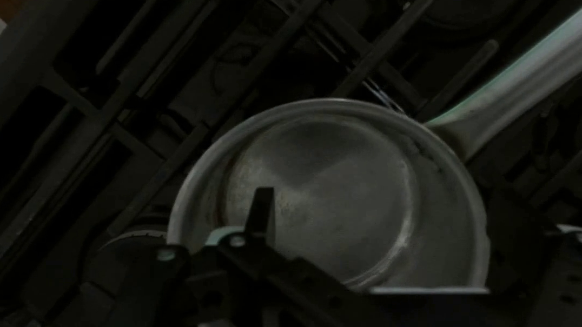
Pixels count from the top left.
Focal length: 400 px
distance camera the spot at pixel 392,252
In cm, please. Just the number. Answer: 26.7
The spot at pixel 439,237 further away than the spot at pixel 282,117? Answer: Yes
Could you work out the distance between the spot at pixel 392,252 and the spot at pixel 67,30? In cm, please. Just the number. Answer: 25.0
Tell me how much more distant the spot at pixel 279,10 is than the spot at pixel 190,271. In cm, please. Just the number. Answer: 18.0
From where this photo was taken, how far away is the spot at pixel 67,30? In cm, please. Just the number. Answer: 24.7
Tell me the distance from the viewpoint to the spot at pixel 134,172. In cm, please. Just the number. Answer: 32.6
